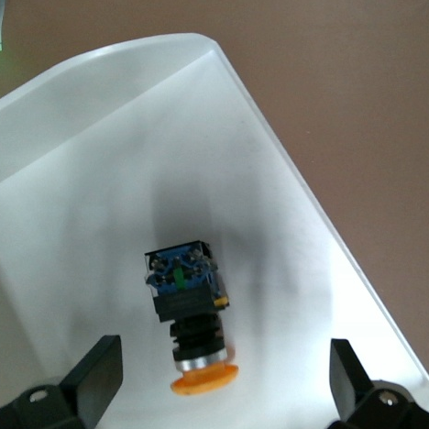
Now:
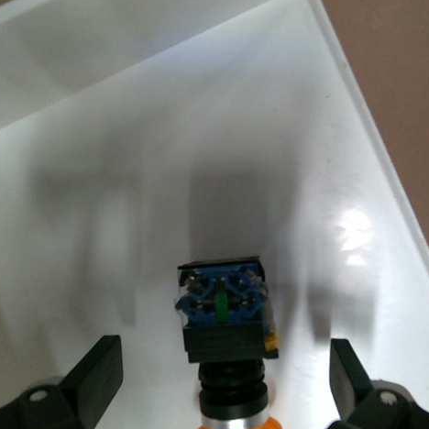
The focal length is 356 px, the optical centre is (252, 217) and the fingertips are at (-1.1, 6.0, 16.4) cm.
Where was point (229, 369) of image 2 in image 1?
[190, 322]
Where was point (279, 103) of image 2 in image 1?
[208, 131]
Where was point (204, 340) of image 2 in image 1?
[169, 303]
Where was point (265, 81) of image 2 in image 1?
[196, 117]
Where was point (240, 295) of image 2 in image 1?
[191, 268]
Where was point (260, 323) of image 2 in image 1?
[208, 285]
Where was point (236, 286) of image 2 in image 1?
[188, 261]
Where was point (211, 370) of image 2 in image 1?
[177, 326]
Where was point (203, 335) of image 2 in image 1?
[168, 299]
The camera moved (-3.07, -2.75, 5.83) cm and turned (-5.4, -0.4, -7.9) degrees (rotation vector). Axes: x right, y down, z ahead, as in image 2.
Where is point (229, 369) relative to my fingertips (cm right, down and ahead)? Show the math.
Match in image 1: (190, 322)
Lens distortion: small
Corrected for the turn = (190, 322) rotated by (5.4, 0.4, 7.9) degrees = (183, 277)
Shift in y = 277 - 369 = -92 px
Pixels from centre = 277 - 217 = 60 px
Depth = (focal length · move down - pixels from centre · move ahead) / shift = (356 · (-2.75) - 60 · 5.83) / (-92) = (-979 - 349.8) / (-92) = -1328.8 / (-92) = 14.4 cm
Right of the camera = (x - centre x) · depth / focal length = (229 - 252) · 14.4 / 356 = -0.9 cm
Down from the camera = (y - centre y) · depth / focal length = (369 - 217) · 14.4 / 356 = 6.1 cm
From the fingertips = (right, down, depth) - fingertips = (-0.9, 6.1, 14.4) - (-1.1, 6.0, 16.4) = (0.2, 0.1, -2.0) cm
Between the fingers? yes
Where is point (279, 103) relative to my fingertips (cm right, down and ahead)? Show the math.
Match in image 1: (208, 131)
Lens distortion: small
Corrected for the turn = (208, 131) rotated by (5.4, 0.4, 7.9) degrees = (224, 89)
Shift in x = 224 - 279 = -55 px
Pixels from centre = 224 - 252 = -28 px
Depth = (focal length · move right - pixels from centre · move ahead) / shift = (356 · (-3.07) - (-28) · 5.83) / (-55) = (-1092.92 - (-163.24)) / (-55) = -929.68 / (-55) = 16.9 cm
Right of the camera = (x - centre x) · depth / focal length = (279 - 252) · 16.9 / 356 = 1.3 cm
Down from the camera = (y - centre y) · depth / focal length = (103 - 217) · 16.9 / 356 = -5.4 cm
From the fingertips = (right, down, depth) - fingertips = (1.3, -5.4, 16.9) - (-1.1, 6.0, 16.4) = (2.4, -11.4, 0.5) cm
Between the fingers? no
